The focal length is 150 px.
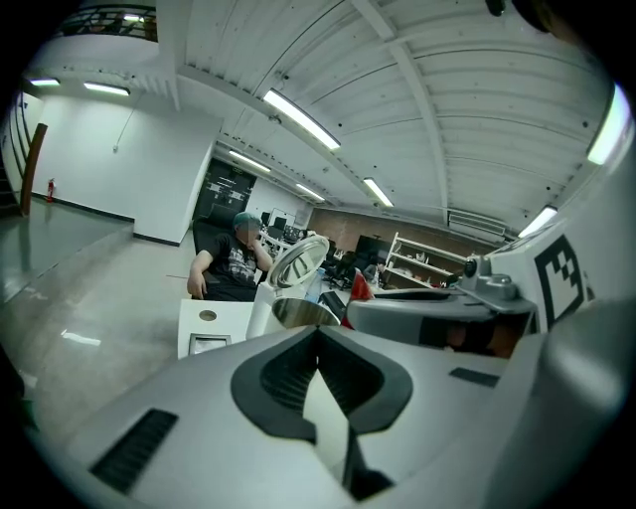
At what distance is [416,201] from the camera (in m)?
3.233

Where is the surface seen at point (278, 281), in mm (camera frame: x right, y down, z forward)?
(-63, 48, 246)

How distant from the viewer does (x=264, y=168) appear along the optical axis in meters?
3.618

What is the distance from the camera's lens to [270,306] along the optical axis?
0.950ft

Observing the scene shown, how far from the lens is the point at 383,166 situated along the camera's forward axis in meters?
2.529

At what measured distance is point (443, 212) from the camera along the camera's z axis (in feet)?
8.943

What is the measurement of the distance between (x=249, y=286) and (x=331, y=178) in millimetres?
3960

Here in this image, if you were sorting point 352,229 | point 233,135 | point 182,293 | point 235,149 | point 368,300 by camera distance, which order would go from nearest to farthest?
point 368,300 < point 182,293 < point 233,135 < point 235,149 < point 352,229

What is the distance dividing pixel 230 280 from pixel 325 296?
643mm

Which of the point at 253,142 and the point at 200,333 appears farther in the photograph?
the point at 253,142

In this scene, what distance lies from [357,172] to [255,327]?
12.040 feet

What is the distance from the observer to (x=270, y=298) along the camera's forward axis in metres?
0.286

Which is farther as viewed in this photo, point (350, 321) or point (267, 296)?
point (267, 296)

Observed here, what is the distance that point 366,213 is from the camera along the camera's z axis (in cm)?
492.3

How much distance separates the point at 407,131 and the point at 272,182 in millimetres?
4369

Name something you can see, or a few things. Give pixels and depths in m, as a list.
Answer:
- kettle [289, 310]: 0.293 m

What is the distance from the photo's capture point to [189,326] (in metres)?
0.330

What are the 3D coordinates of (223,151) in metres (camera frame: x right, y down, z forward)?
(-2.810, -3.086, 3.590)
